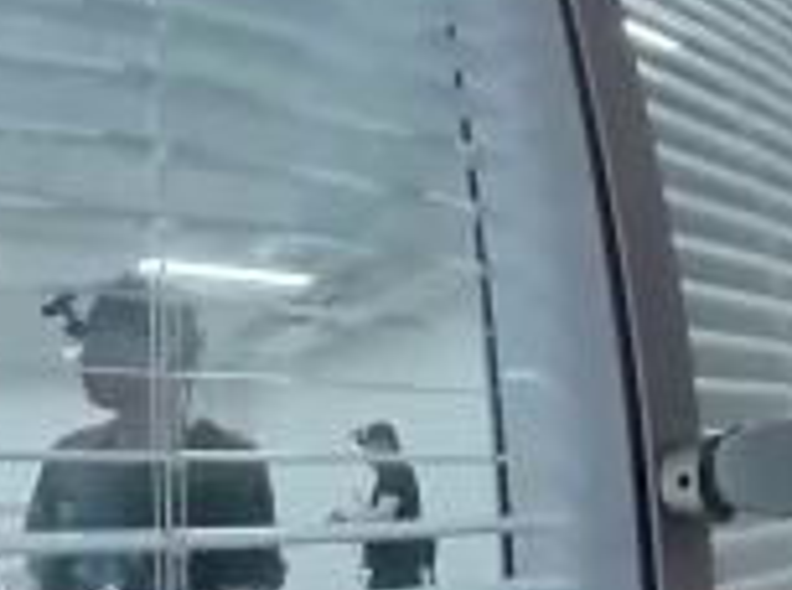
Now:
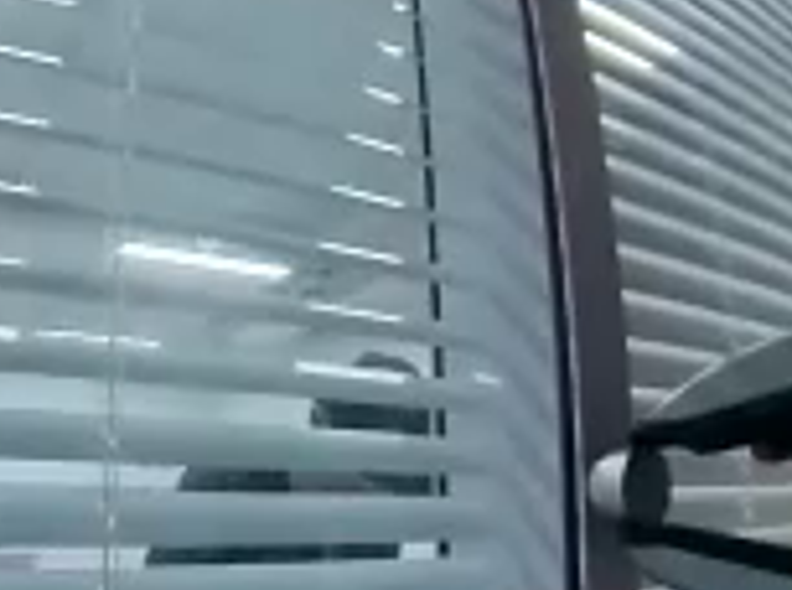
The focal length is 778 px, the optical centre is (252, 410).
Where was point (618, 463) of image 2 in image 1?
[687, 458]
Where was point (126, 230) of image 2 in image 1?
[162, 245]
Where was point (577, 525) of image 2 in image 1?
[649, 523]
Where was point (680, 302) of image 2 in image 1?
[728, 289]
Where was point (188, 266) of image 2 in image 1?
[230, 280]
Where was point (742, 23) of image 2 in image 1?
[766, 0]
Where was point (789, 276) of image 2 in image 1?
out of view
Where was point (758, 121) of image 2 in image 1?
[791, 100]
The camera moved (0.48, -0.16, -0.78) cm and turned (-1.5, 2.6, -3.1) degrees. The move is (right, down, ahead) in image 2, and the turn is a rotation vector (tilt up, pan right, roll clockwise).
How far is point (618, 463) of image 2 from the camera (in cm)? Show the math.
Same point in image 1: (687, 458)
Lens distortion: too large to triangulate
Estimated depth ≈ 25.5 cm
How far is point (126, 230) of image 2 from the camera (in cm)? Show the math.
Same point in image 1: (162, 245)
Lens distortion: small
Corrected for the turn = (162, 245) rotated by (1.5, -2.6, 3.1) degrees = (135, 217)
Parallax in y = 217 - 230 = -13 px
Pixels from centre = 217 - 410 = -193 px
Depth = (focal length × move down - pixels from centre × move ahead) / parallax = (778 × (-0.16) - (-193) × (-0.78)) / (-13) = (-124.48 - 150.54) / (-13) = -275.02 / (-13) = 21.2 cm
